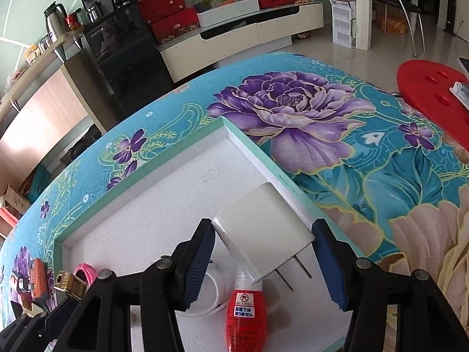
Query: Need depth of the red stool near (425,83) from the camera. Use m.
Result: Roughly 0.261 m.
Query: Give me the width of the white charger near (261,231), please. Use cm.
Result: Around 3.9 cm across.
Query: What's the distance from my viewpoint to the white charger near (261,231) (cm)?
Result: 10.2 cm.
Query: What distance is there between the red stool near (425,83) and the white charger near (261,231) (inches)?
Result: I'd say 14.8 in.
